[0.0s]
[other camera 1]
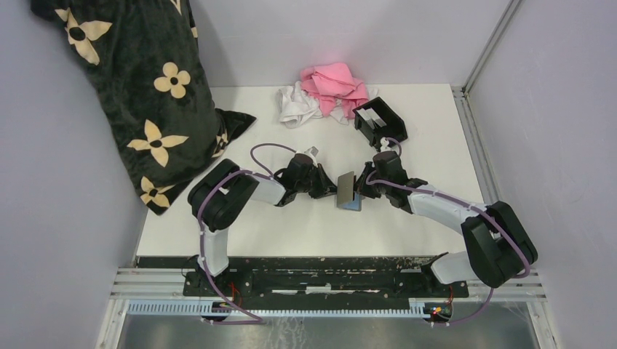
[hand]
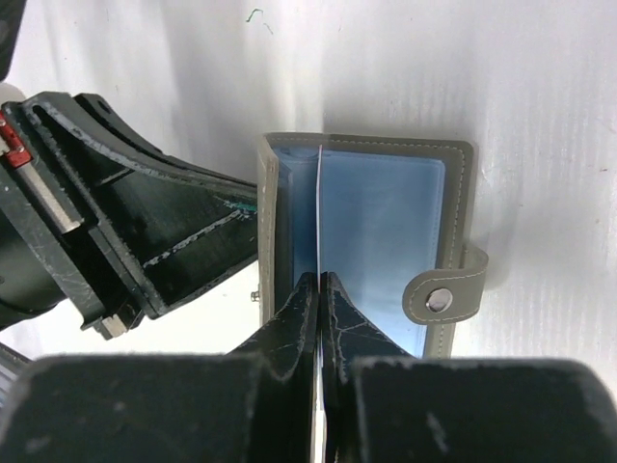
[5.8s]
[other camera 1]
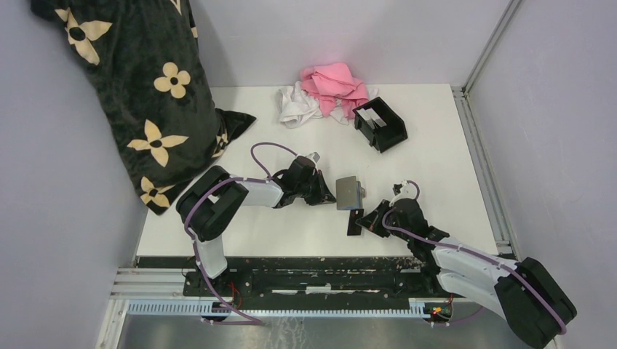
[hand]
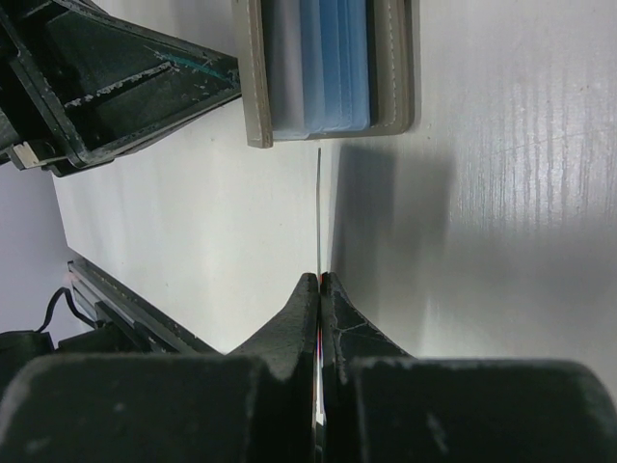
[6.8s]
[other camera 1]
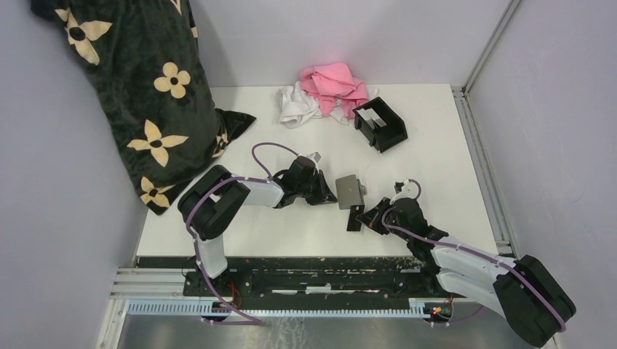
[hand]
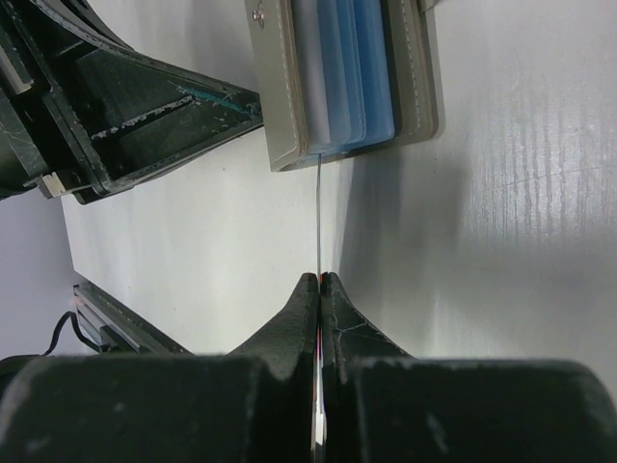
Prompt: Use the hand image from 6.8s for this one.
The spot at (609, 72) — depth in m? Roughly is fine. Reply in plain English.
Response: Relative to the camera, the spot at (609, 72) sits at a depth of 0.10 m.

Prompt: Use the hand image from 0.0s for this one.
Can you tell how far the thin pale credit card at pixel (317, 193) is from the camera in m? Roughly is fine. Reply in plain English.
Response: Seen from the camera, the thin pale credit card at pixel (317, 193) lies at a depth of 0.15 m.

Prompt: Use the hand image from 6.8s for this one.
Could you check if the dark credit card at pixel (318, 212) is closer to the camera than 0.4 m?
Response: yep

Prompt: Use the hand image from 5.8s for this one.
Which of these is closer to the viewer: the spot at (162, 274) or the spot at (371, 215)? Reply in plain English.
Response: When the spot at (162, 274) and the spot at (371, 215) are compared by distance to the camera, the closer is the spot at (371, 215).

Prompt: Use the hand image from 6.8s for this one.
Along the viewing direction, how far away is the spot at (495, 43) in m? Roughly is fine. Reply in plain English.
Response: The z-distance from the camera to the spot at (495, 43) is 0.12 m.

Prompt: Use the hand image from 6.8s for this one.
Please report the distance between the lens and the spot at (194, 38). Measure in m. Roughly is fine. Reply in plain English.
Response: The spot at (194, 38) has a depth from the camera of 0.26 m.

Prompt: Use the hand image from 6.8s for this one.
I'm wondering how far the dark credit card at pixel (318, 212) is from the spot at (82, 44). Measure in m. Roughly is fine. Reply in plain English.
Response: Between the spot at (82, 44) and the dark credit card at pixel (318, 212), the distance is 0.13 m.

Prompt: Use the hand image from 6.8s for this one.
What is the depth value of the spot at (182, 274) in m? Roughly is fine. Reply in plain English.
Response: Relative to the camera, the spot at (182, 274) sits at a depth of 0.34 m.

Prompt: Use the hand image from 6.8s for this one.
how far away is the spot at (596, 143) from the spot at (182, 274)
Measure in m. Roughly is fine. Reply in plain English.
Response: The straight-line distance between the spot at (182, 274) and the spot at (596, 143) is 0.30 m.

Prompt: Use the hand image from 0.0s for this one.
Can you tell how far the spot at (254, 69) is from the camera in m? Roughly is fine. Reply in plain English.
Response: From where the picture was taken, the spot at (254, 69) is about 0.21 m away.

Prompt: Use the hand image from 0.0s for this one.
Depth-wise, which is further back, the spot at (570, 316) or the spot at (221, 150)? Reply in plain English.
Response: Between the spot at (570, 316) and the spot at (221, 150), the object deeper in the scene is the spot at (221, 150).

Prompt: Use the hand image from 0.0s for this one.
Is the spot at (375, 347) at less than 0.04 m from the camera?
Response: nope

